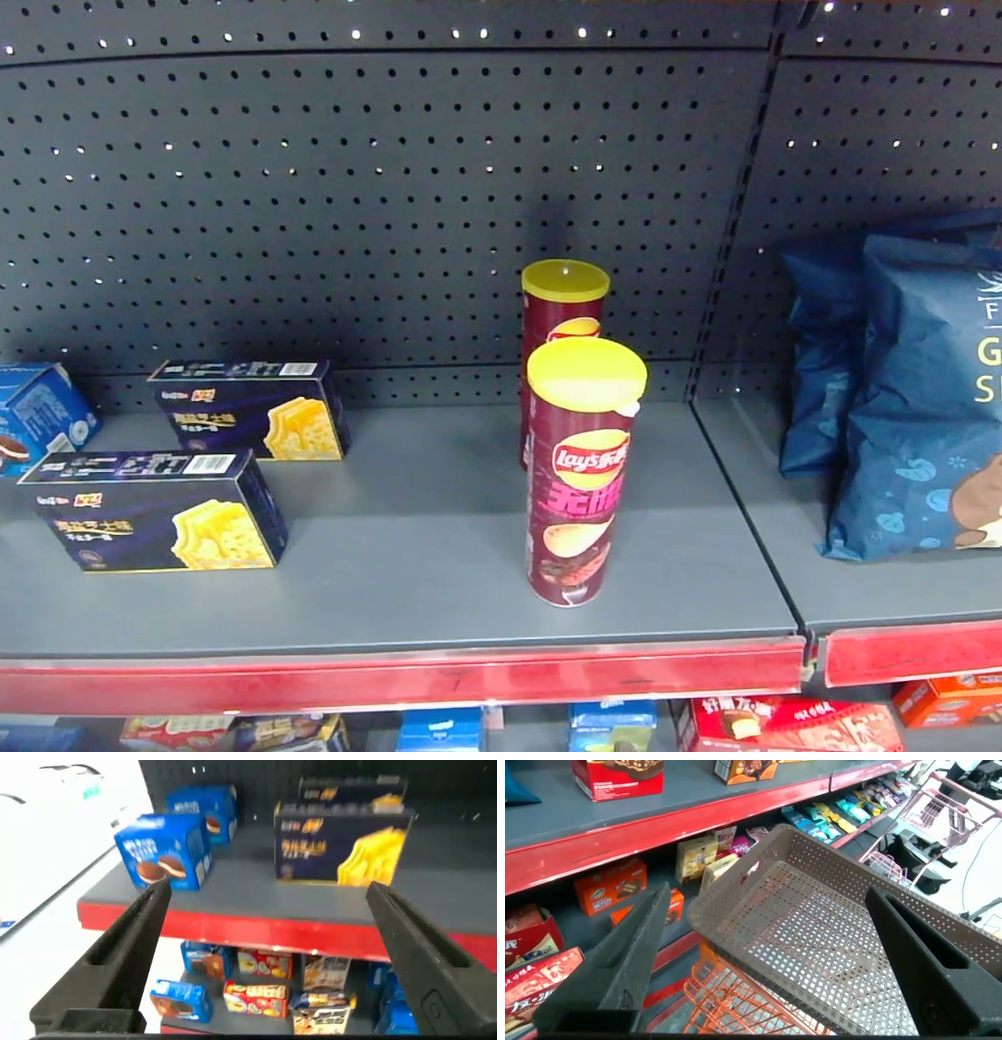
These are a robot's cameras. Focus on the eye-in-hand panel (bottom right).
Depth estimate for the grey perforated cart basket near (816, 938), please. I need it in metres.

About 0.459m

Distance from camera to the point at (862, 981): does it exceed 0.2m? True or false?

True

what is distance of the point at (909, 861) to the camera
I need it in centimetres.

About 201.0cm

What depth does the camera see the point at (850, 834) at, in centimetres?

About 136.6cm

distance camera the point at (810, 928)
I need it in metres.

About 0.472m

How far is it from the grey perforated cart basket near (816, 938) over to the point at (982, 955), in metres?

About 0.336m

